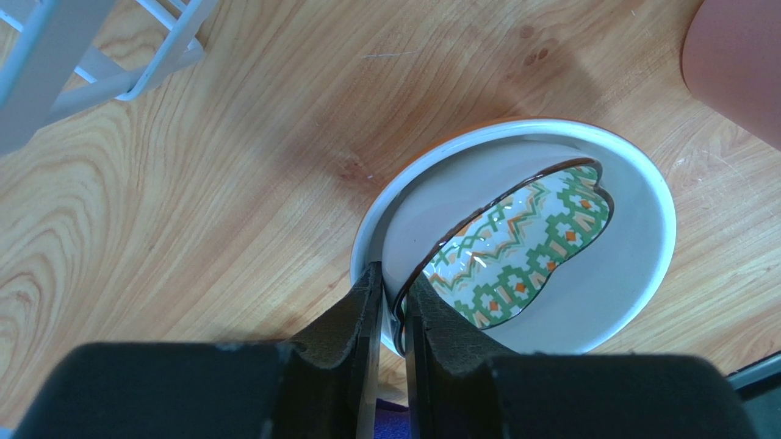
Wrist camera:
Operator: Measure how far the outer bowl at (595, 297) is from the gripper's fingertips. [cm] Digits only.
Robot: 8.8
